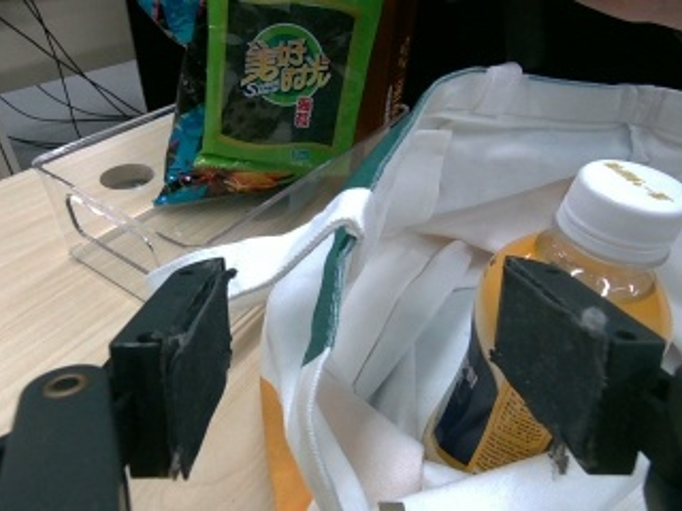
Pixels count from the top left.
Figure out the depth difference between the spot at pixel (365, 279) and the closer orange drink bottle near (514, 429)
I'd say 139 millimeters.

For the spot at pixel (177, 452) and the spot at pixel (7, 422), whose distance to the camera is larger?
It would be the spot at pixel (7, 422).

